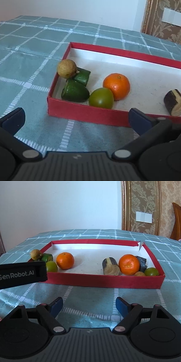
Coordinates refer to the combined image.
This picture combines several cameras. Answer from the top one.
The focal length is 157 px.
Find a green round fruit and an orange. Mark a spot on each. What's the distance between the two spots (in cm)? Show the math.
Green round fruit: pixel (101, 98), depth ≈ 19.9 cm
Orange: pixel (116, 86), depth ≈ 22.6 cm
Gap across the image ≈ 3.0 cm
Depth gap = 22.6 - 19.9 = 2.7 cm
Straight-line distance = √(gap across the image² + depth gap²) = √(3.0² + 2.7²) = 4.0 cm
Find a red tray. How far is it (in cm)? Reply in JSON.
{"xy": [87, 113], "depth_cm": 18.6}
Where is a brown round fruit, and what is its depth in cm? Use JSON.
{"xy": [66, 68], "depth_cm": 21.9}
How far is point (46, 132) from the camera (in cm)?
18.0
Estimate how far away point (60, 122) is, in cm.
19.7
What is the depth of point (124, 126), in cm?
19.6
